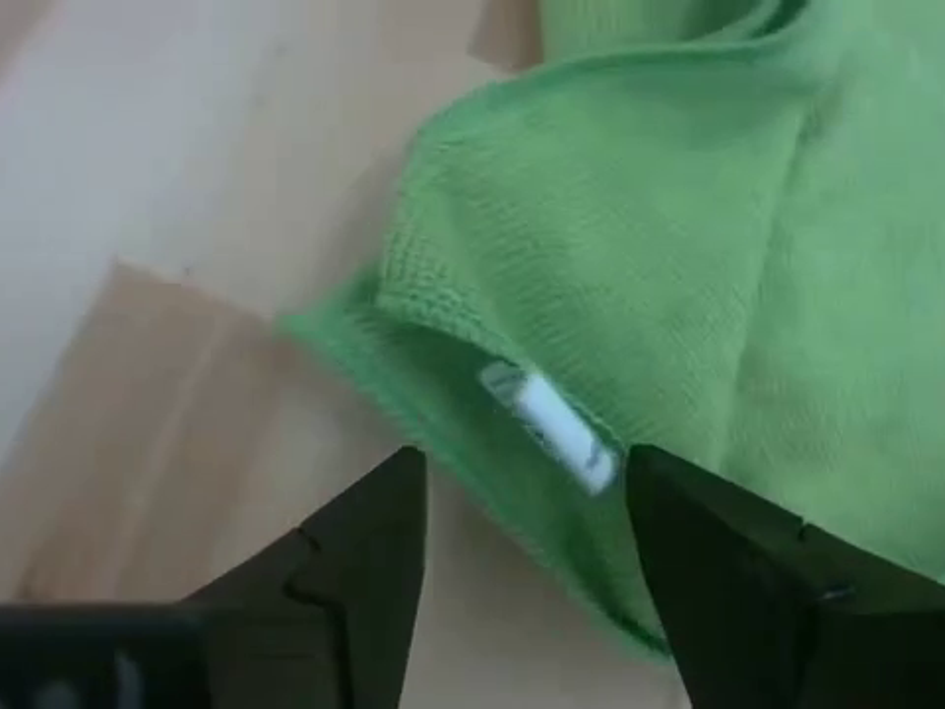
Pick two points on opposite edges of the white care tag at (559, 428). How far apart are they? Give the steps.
Actual size ≈ 3.0 cm
Edge pixels: (496, 363), (611, 482)
Size in the image = √((611 − 496)² + (482 − 363)²) = 165 px
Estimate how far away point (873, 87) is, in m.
0.162
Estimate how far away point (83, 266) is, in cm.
11.5
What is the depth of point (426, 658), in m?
0.117
